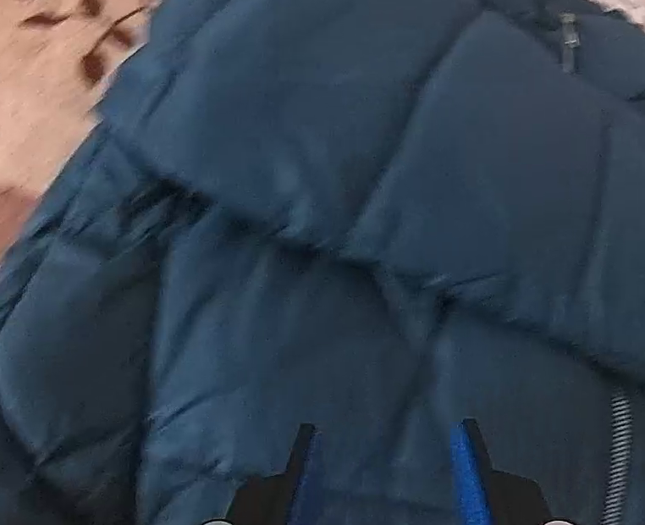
> If I'm looking through this camera, how far away is the zipper at (621, 458)? A rough figure will do. Answer in a sentence.
The camera is 19 cm from the zipper at (621, 458).
> Would you say the point at (43, 479) sits under 20 cm away from the camera?
Yep.
> What's the distance from my viewpoint to the point at (570, 442)? A rough figure will do. Tell me briefly.
Looks like 18 cm.
> Estimate the true distance between the point at (570, 442) and the zipper at (621, 458). A rough figure will do. Tell me briefly.
About 4 cm.
> Which one's nearer, the point at (107, 218) or the point at (496, 69)? Answer in a sentence.
It looks like the point at (107, 218) is nearer.
